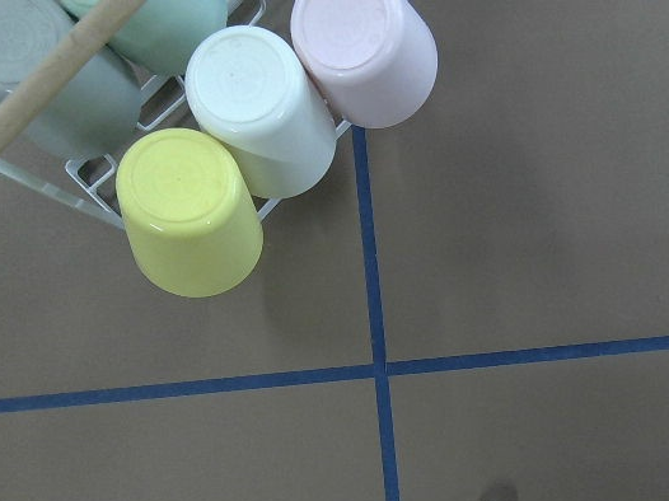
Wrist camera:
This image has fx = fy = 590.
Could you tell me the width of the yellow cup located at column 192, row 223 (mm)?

About 61 millimetres.

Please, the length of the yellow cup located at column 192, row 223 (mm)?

I make the yellow cup located at column 192, row 223 about 95 millimetres.

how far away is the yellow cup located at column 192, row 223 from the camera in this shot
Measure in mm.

The yellow cup located at column 192, row 223 sits about 281 millimetres away.

